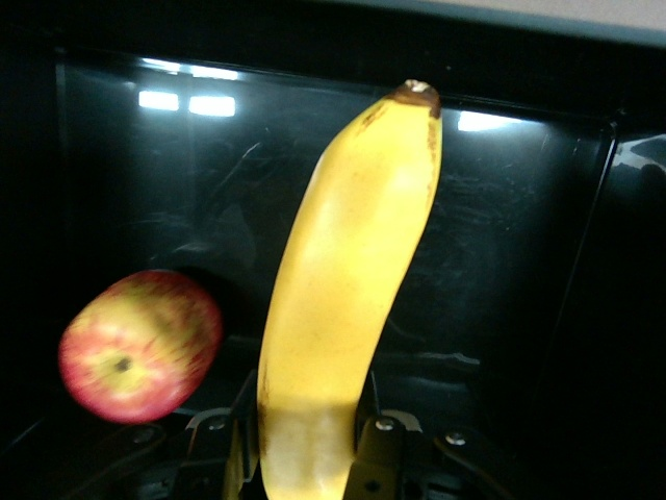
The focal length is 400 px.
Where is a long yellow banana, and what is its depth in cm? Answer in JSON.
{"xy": [343, 302], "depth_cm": 11.2}
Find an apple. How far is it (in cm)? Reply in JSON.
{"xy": [139, 346], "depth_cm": 18.3}
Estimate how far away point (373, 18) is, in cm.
12.1
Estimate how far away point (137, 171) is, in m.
0.230
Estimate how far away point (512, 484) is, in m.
0.091
